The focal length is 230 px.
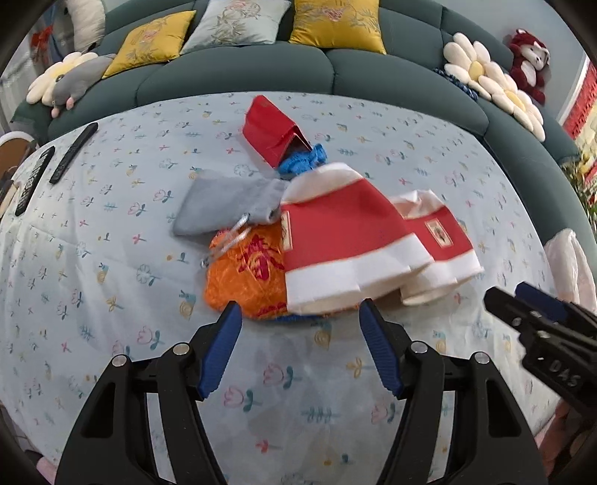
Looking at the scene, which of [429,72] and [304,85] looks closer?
[304,85]

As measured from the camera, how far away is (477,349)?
0.455 feet

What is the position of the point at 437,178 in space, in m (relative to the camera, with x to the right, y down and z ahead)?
(0.173, -0.079, 0.242)

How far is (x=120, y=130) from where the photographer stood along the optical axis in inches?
10.25

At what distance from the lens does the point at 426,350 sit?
7.0 cm

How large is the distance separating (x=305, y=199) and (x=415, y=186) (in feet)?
0.51

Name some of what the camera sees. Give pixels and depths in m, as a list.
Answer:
- blue scrap (302, 161): 0.206 m
- orange bag (249, 276): 0.139 m
- teal sofa (243, 71): 0.565 m
- red box (272, 130): 0.212 m
- flowered tablecloth (112, 284): 0.145 m
- grey pouch (228, 204): 0.175 m

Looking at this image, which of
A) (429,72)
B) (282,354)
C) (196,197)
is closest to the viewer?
(282,354)

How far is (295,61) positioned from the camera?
58.8 centimetres

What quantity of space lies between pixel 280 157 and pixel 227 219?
9.3cm

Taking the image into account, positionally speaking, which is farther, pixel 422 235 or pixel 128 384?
pixel 422 235

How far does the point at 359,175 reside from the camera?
0.14 meters

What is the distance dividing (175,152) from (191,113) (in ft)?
0.34

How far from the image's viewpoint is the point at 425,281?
13.4cm

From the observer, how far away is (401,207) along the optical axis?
170 mm

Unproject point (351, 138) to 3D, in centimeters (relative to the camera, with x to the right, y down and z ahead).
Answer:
(6.6, -13.1, 26.3)

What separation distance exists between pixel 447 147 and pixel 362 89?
0.46 metres

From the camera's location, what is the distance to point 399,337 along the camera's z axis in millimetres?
82
